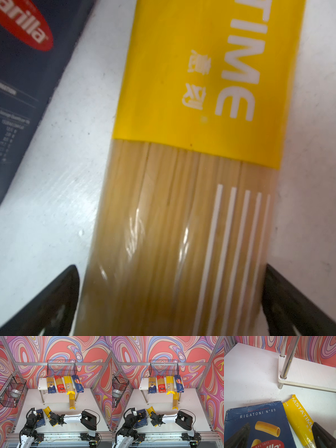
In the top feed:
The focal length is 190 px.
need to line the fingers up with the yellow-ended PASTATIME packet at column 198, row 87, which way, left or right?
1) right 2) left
1)
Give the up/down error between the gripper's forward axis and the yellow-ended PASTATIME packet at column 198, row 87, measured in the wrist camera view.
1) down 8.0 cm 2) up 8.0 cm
2)
